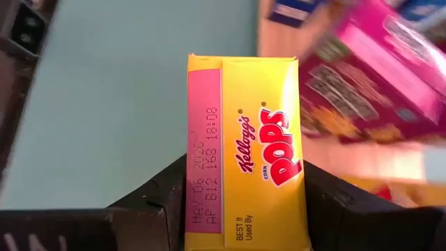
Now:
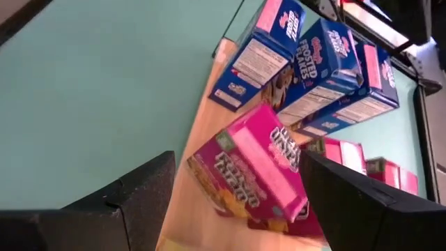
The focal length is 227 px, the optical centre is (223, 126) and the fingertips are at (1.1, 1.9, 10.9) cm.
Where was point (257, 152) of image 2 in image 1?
[374, 50]
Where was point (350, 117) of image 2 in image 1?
out of view
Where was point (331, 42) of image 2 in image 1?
out of view
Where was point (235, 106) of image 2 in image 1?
[300, 19]
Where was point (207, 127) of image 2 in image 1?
[274, 54]
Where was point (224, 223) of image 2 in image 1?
[316, 144]
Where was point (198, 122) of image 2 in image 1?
[265, 51]
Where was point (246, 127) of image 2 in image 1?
[356, 26]
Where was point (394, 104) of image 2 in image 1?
out of view
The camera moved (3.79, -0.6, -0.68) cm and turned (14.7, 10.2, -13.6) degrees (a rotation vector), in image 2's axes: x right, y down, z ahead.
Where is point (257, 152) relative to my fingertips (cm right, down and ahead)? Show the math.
Same point in image 1: (374, 50)
Lens distortion: small
With the camera's turn undone = (374, 50) rotated by (-14.7, -10.2, 13.6) degrees = (323, 143)
Parallax in x = 323 − 257 = 66 px
Pixels from centre = 323 − 223 = 100 px
Depth = (focal length × move right − pixels from centre × move ahead) ÷ parallax = (227 × 3.79 − 100 × (-0.68)) ÷ 66 = (860.33 − (-68)) ÷ 66 = 928.33 ÷ 66 = 14.1 cm
Right of the camera = (x − centre x) × depth ÷ focal length = (257 − 223) × 14.1 ÷ 227 = 2.1 cm
Down from the camera = (y − centre y) × depth ÷ focal length = (152 − 126) × 14.1 ÷ 227 = 1.6 cm
From the fingertips = (right, down, depth) − fingertips = (2.1, 1.6, 14.1) − (1.1, 1.9, 10.9) = (1.0, -0.3, 3.2) cm
Would closing now pinch that exact spot? no
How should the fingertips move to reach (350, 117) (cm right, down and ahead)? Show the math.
Same point in image 1: out of view, so can't triangulate
Depth by eye ≈ 25.3 cm
Right of the camera = (x − centre x) × depth ÷ focal length = (350 − 223) × 25.3 ÷ 227 = 14.2 cm
Down from the camera = (y − centre y) × depth ÷ focal length = (117 − 126) × 25.3 ÷ 227 = -1.0 cm
From the fingertips = (right, down, depth) − fingertips = (14.2, -1.0, 25.3) − (1.1, 1.9, 10.9) = (13.1, -2.9, 14.4) cm
Would closing now pinch that exact spot? no
